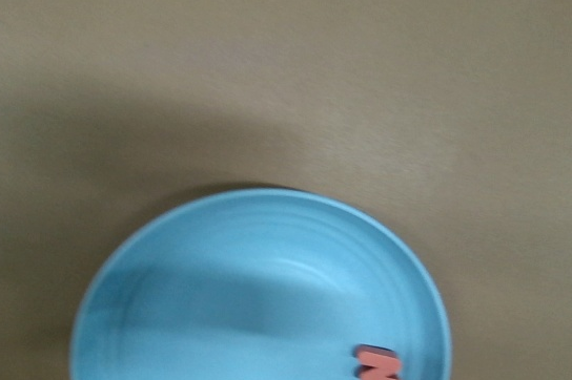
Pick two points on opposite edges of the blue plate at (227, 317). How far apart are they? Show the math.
True size: about 19.3 cm
Opposite edges: (73, 345), (449, 345)
Size in the image = 449 - 73 = 376 px
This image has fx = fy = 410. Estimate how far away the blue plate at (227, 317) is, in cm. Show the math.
Depth = focal length * true size / size in the image = 410 * 19.3 / 376 = 21.0 cm
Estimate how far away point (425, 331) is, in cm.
22.4
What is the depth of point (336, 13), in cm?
19.6
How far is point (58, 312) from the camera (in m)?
0.222
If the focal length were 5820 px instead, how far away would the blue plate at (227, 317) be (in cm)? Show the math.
Depth = focal length * true size / size in the image = 5820 * 19.3 / 376 = 298.7 cm
